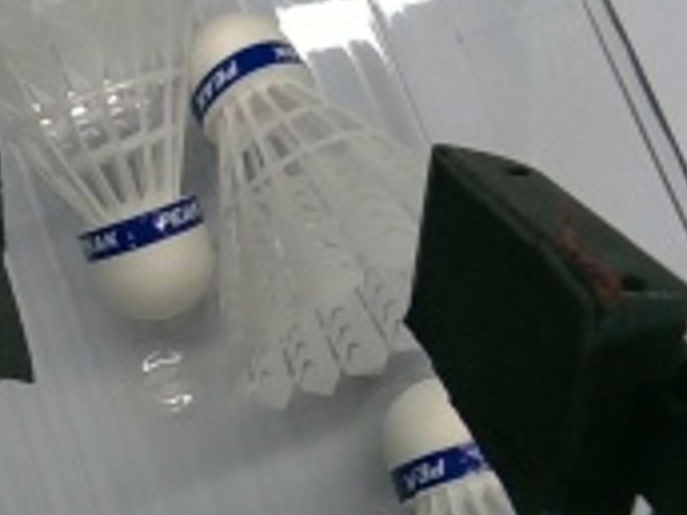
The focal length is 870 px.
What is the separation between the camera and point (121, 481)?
0.184m

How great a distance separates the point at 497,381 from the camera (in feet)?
0.320

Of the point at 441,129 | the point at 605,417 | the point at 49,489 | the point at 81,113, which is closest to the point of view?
the point at 605,417

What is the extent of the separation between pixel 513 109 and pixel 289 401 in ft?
0.287

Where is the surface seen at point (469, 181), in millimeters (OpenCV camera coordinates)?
(13, -8, 102)

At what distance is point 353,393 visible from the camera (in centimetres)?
19.8

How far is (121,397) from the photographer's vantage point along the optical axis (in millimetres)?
187

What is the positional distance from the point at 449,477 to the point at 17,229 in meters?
0.106

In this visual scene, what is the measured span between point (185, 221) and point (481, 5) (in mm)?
99

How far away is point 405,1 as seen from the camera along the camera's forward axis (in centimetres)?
21.7

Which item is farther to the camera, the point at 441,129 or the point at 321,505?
the point at 441,129

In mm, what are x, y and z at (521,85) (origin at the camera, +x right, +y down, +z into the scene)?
(41, -41, 219)

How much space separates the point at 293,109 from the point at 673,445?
10.5 cm

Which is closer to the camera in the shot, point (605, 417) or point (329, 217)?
point (605, 417)

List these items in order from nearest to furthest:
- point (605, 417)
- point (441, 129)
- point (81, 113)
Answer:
point (605, 417)
point (81, 113)
point (441, 129)

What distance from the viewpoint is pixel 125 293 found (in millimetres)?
167

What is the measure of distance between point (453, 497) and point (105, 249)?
80 millimetres

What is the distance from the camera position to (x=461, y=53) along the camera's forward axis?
0.714ft

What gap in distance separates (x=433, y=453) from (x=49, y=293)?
8.9cm

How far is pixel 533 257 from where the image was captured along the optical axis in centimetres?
9.0

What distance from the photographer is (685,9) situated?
0.231m

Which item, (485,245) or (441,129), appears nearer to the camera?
(485,245)

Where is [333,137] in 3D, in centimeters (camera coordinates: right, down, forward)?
(-0.3, -2.2, 16.6)
